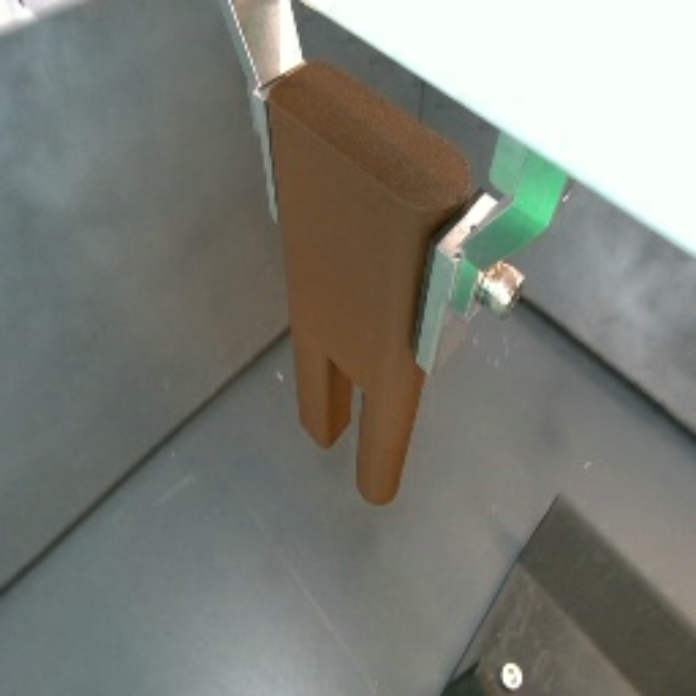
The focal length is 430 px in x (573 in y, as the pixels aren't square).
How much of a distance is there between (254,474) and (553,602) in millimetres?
196

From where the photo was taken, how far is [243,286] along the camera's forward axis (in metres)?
0.322

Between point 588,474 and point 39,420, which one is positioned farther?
point 588,474

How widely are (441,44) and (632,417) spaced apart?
0.319 metres

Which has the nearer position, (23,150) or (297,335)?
(297,335)

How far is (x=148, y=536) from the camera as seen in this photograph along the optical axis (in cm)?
27.3

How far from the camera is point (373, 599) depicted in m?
0.256

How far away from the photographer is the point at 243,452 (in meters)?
0.300

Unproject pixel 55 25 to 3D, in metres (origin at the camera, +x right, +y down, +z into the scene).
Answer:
(-0.172, -0.146, 0.255)

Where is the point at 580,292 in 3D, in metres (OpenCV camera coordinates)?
(0.191, -0.033, 0.335)

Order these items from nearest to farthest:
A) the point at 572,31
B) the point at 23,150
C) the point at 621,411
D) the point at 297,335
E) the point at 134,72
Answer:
the point at 572,31 < the point at 297,335 < the point at 23,150 < the point at 134,72 < the point at 621,411

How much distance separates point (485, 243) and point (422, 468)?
212 millimetres

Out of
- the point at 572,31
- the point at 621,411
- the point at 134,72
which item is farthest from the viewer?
the point at 621,411

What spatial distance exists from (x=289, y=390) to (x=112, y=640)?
16.1 cm

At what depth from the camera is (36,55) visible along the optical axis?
25.0 cm

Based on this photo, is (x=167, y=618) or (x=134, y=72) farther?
(x=134, y=72)

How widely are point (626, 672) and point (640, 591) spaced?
36 millimetres

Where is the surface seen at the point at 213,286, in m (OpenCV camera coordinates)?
(-0.092, -0.034, 0.310)

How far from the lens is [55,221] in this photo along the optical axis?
10.15 inches

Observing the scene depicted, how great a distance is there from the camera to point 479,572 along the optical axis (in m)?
0.263

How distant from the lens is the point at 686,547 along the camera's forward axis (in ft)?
0.885

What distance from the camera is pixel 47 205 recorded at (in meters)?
0.255

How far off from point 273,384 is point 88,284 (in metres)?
0.134
